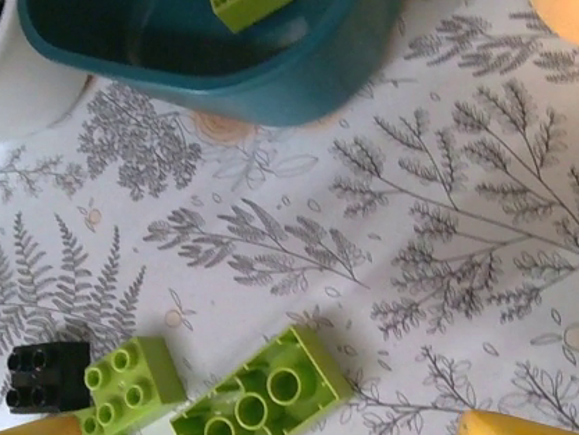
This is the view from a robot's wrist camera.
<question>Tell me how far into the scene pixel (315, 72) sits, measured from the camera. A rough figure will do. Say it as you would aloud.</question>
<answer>Eighteen centimetres.</answer>
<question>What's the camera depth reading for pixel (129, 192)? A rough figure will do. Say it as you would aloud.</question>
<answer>Twenty-seven centimetres.</answer>
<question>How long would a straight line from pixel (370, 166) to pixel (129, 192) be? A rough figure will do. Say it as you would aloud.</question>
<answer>Twelve centimetres.</answer>
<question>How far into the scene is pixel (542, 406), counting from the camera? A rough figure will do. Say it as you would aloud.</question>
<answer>Eighteen centimetres.</answer>
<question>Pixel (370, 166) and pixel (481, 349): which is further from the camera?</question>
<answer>Pixel (370, 166).</answer>
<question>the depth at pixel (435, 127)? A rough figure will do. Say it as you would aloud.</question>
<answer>Twenty-two centimetres.</answer>
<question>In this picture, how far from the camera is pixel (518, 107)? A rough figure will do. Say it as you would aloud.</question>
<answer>Twenty centimetres.</answer>
